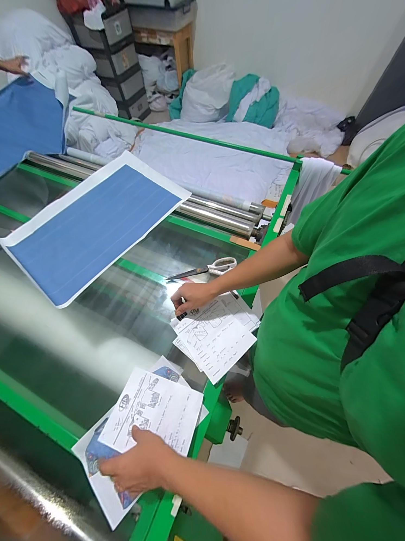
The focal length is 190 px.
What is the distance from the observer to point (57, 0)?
4.005 ft

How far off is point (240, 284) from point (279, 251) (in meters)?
0.123

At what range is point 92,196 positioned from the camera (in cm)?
81.5

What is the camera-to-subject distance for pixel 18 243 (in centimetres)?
70.2

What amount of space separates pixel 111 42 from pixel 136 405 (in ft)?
7.712

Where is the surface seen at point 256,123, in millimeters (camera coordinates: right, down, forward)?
(601, -1621, 2088)

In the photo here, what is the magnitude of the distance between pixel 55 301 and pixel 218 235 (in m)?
0.591

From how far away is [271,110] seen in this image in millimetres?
2127

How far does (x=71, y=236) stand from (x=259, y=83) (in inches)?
90.79

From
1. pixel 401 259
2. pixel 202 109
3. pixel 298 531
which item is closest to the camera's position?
pixel 401 259

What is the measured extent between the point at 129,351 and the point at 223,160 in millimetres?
1874

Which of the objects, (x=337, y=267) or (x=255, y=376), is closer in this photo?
(x=337, y=267)

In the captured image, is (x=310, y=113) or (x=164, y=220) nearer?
(x=164, y=220)

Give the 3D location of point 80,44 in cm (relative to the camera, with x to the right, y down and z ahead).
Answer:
(-93.0, -172.0, 144.1)

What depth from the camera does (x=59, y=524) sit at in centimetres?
54.3

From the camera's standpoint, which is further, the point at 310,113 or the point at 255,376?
the point at 310,113

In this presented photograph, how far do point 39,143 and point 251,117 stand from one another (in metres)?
1.976

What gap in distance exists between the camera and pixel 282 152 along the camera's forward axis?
2.070m

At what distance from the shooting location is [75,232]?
2.393 feet

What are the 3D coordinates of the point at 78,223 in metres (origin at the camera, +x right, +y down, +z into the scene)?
(-0.489, -0.183, 0.742)

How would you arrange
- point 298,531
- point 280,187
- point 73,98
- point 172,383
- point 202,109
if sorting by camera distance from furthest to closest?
point 202,109 > point 280,187 > point 73,98 > point 172,383 > point 298,531

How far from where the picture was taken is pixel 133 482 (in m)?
0.340

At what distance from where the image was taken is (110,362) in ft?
2.468
